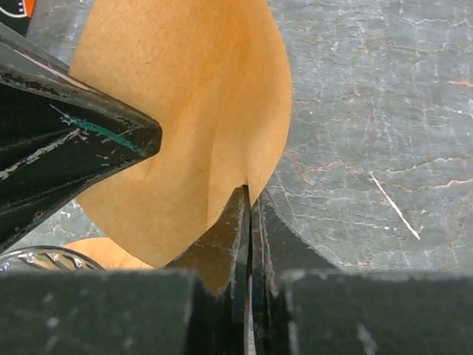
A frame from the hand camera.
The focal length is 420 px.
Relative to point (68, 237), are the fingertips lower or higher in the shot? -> higher
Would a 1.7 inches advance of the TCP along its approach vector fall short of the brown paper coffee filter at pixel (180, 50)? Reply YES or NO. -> NO
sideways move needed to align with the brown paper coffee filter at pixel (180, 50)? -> 0.8 inches to the left
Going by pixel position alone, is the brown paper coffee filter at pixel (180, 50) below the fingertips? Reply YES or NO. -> NO
